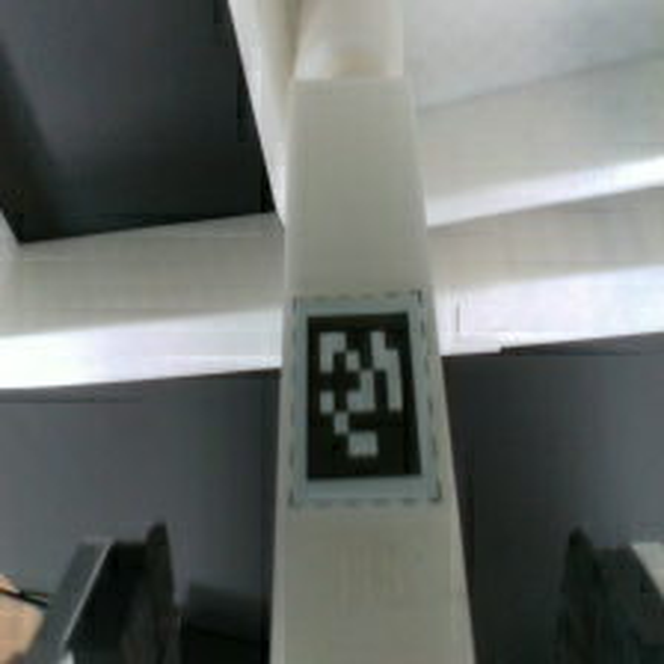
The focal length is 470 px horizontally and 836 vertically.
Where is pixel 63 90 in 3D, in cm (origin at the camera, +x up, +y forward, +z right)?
(4.8, 17.0, -9.9)

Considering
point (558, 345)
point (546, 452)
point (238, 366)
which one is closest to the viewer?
point (238, 366)

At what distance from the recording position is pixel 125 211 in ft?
0.638

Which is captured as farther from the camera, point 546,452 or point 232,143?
point 546,452

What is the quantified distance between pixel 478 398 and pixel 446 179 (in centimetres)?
10.2

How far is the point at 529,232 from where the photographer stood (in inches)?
6.25

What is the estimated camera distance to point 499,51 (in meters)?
0.152

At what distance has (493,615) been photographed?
0.368 m

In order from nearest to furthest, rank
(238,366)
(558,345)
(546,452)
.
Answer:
(238,366)
(558,345)
(546,452)

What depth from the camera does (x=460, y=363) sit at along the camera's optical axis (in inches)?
8.96

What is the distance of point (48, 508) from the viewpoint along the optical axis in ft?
1.069

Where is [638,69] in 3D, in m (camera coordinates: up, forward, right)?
(0.047, 0.152, 0.098)

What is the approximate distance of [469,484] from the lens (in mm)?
280

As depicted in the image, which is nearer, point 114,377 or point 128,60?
point 128,60

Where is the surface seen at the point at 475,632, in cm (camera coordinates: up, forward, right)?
(-14.1, 38.6, 11.4)

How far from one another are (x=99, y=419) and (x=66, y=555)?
0.134m

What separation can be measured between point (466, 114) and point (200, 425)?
7.00 inches

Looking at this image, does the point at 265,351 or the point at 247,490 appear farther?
the point at 247,490

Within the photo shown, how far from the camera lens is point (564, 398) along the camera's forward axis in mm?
236

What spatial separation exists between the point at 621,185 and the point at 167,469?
0.254 meters

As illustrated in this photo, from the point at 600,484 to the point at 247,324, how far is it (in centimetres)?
21.5

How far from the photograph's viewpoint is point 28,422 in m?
0.276

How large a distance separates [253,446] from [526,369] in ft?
0.495
